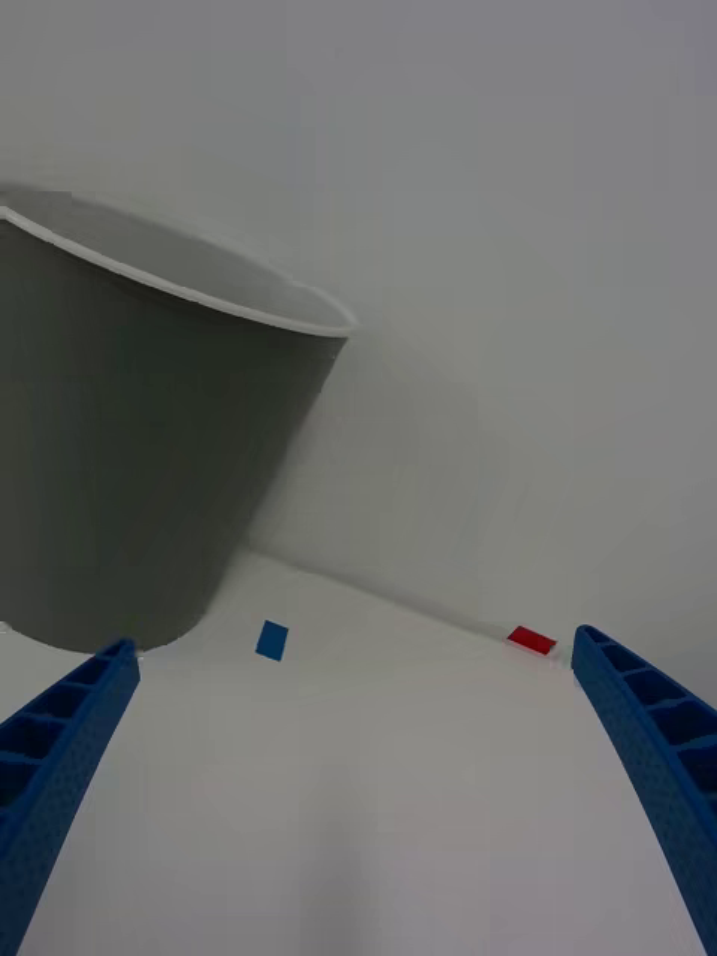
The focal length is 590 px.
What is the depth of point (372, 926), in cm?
28.0
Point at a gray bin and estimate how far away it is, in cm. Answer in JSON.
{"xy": [133, 463], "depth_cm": 29.3}
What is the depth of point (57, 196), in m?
0.355
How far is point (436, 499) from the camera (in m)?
0.507
